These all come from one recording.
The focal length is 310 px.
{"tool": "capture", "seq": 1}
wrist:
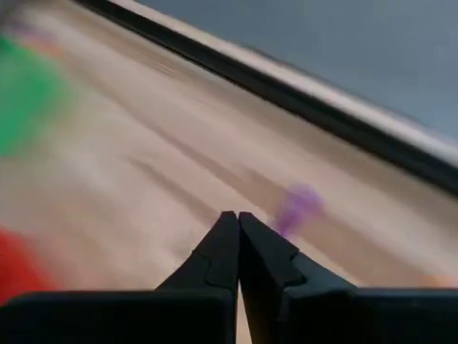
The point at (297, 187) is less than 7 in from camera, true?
No
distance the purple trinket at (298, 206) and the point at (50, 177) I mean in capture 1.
12.4 in
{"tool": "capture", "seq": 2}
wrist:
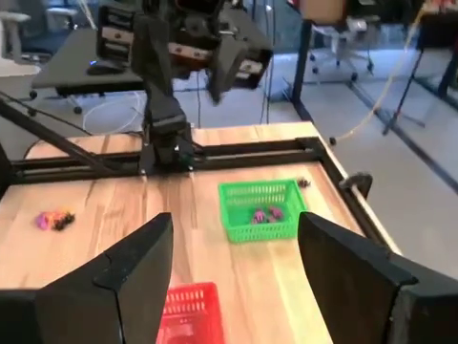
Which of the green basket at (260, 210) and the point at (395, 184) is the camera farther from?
The point at (395, 184)
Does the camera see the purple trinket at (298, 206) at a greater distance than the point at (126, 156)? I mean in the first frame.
No
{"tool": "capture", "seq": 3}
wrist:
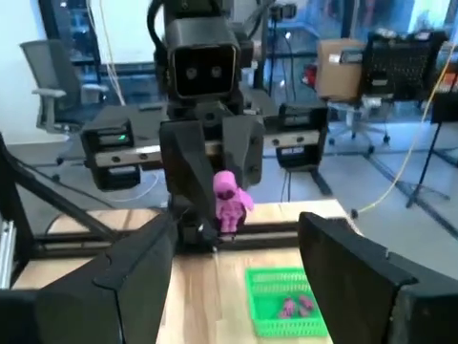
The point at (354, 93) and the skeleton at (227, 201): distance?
89.8 in
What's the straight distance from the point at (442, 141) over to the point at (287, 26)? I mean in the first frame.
8.8 in
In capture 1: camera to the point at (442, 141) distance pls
10.7 in
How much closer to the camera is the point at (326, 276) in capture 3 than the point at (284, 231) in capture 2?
18.5 in
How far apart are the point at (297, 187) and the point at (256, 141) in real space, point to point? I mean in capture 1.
2.6 in
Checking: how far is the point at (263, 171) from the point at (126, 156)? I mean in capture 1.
6.7 in
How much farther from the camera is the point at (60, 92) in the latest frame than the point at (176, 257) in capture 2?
70.0 in
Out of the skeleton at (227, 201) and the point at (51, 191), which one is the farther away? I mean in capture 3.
The point at (51, 191)
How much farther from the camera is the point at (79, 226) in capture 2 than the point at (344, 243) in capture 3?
19.7 in
